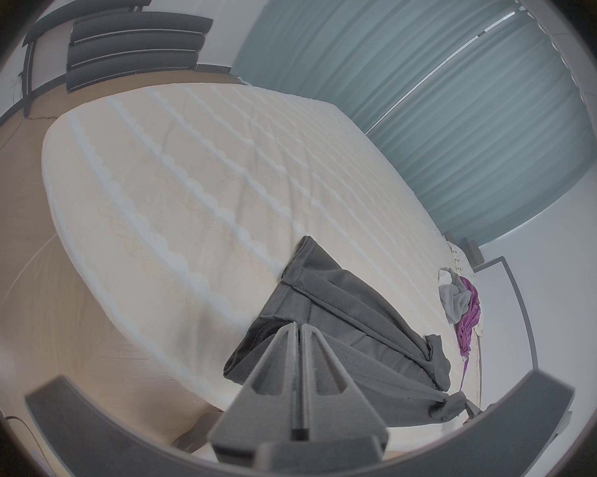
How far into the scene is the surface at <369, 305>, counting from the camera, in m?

0.250 metres

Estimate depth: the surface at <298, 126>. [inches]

17.9 inches

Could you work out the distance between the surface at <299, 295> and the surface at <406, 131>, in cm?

166.0 centimetres

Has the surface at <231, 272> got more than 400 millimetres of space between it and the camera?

No

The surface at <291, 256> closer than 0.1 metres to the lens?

No

